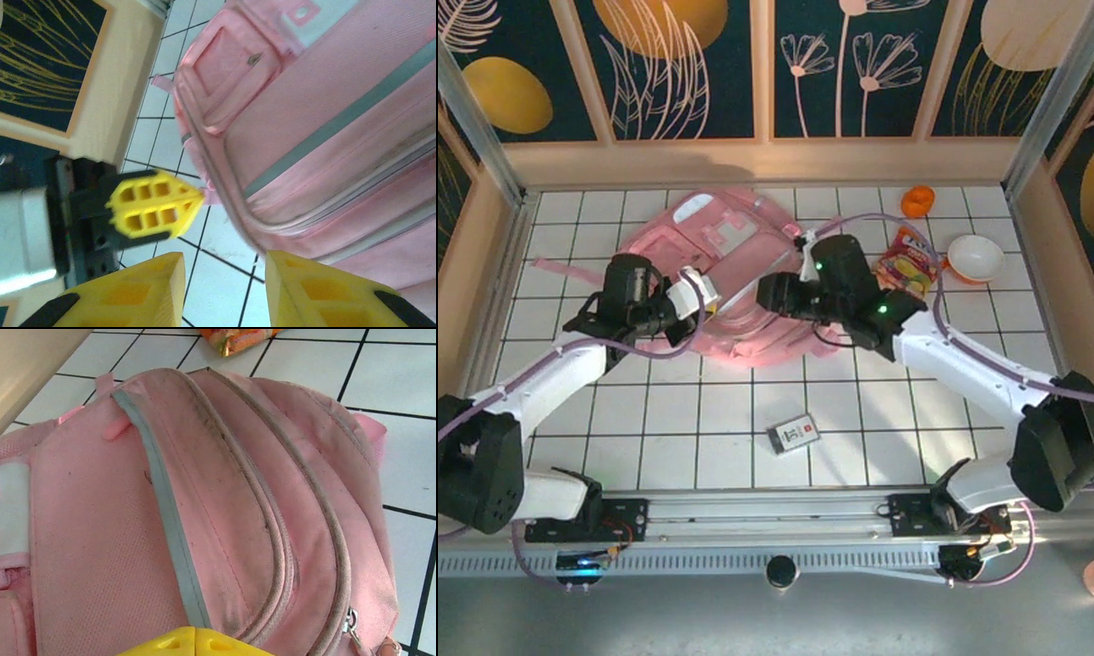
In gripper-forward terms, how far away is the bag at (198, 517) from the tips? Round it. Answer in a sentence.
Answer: The forward offset of the bag at (198, 517) from the gripper's fingertips along the approach axis is 8 centimeters.
